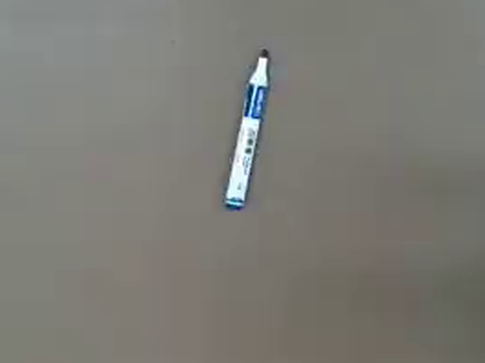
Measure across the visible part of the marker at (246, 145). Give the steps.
Real size: about 13.7 cm
Edge pixels: (233, 209), (266, 50)
Size in the image = sqrt((266 - 233)^2 + (209 - 50)^2) = 162 px
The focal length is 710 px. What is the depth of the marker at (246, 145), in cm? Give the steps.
Distance = focal length * real size / size in the image = 710 * 13.7 / 162 = 60.0 cm
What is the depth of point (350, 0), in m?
0.590
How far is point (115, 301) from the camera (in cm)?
63.9
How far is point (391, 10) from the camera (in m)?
0.590
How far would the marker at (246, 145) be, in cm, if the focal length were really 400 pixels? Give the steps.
Distance = focal length * real size / size in the image = 400 * 13.7 / 162 = 33.8 cm
